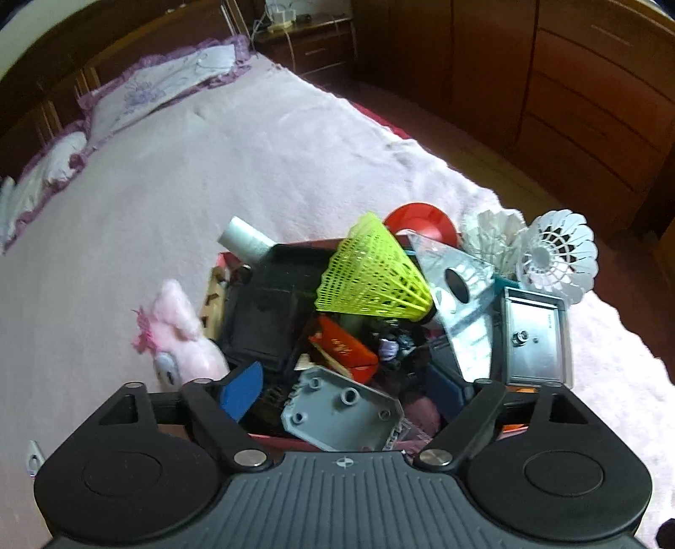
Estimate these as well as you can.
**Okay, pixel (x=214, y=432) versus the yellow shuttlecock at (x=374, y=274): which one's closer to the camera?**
pixel (x=214, y=432)

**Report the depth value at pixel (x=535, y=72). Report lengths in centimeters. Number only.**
73.3

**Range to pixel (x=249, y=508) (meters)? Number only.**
0.044

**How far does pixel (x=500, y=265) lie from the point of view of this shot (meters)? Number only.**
0.197

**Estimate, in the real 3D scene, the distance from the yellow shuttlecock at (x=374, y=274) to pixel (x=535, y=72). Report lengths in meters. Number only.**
1.113

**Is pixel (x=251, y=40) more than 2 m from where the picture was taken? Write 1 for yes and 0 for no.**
0

